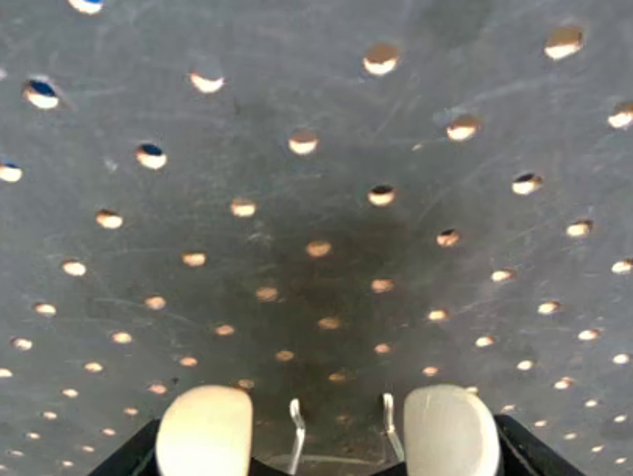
1. How far forward, along the gripper's axis, is the pegboard at pixel (331, 194) from the tips of the jaws?
17mm
2. By how much, and which way, is the pegboard at pixel (331, 194) off to the side of the gripper?
1mm to the right
3. Going by the picture from the wrist, should the gripper shift up or shift down to point at the pegboard at pixel (331, 194)?
up
